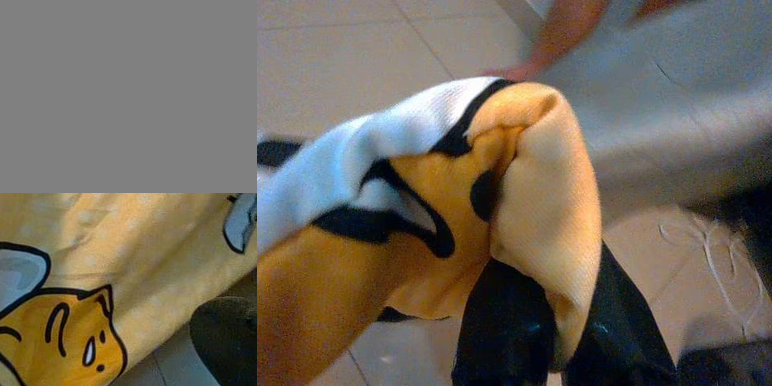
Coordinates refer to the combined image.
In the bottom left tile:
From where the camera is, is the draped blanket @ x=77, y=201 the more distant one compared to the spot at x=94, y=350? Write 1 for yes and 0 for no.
0
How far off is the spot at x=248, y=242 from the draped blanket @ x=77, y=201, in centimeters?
26.9 cm
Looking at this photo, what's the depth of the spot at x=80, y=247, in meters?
0.303 m
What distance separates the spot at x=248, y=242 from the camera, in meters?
0.479 m
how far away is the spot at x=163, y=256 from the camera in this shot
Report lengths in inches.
14.0 in
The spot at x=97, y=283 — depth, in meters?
0.316 m
